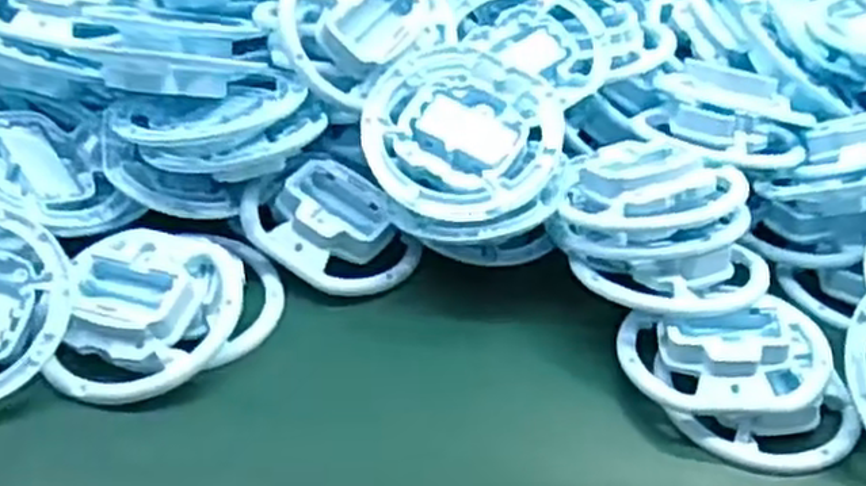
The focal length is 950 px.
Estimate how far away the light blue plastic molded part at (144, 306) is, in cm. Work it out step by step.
Edges: (43, 376), (242, 263)
Real size ≈ 11.2 cm
Apparent size = sqrt((242 - 43)^2 + (376 - 263)^2) = 229 px
Depth = focal length * real size / apparent size = 950 * 11.2 / 229 = 46.5 cm
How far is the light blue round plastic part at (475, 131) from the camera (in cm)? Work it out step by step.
Edges: (360, 139), (564, 139)
Real size ≈ 11.1 cm
Apparent size = 564 - 360 = 204 px
Depth = focal length * real size / apparent size = 950 * 11.1 / 204 = 51.7 cm
